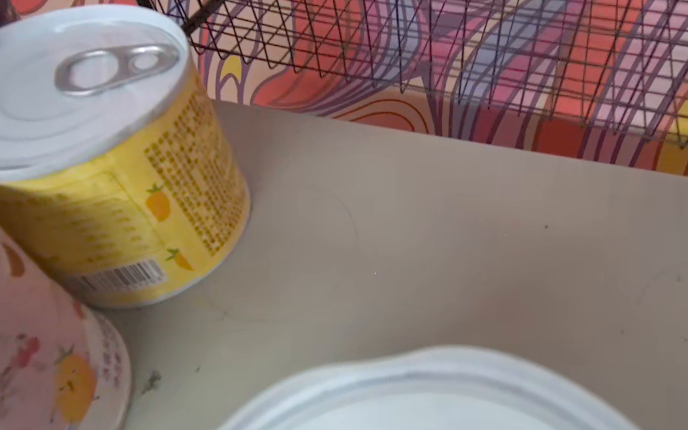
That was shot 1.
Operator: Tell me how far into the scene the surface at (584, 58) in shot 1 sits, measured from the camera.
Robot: 33.2 centimeters
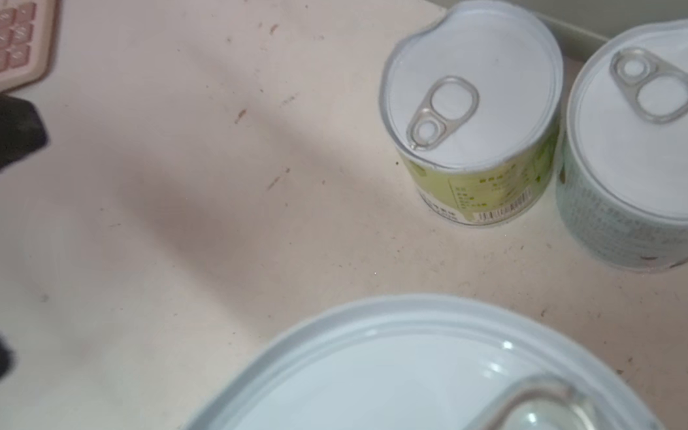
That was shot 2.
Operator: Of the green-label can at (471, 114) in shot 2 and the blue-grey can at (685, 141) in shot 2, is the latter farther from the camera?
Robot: no
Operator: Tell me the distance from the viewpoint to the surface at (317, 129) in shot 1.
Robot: 21.3 centimeters
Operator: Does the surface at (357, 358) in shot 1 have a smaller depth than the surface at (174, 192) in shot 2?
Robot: yes
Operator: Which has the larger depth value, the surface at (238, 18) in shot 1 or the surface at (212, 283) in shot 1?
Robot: the surface at (238, 18) in shot 1
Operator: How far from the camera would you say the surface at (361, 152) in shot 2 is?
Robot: 25.7 centimeters
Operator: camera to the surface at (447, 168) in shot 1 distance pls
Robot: 18.6 centimeters
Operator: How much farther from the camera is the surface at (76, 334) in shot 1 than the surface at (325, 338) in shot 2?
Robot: 2.5 centimeters
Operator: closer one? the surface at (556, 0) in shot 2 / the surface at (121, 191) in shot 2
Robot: the surface at (556, 0) in shot 2
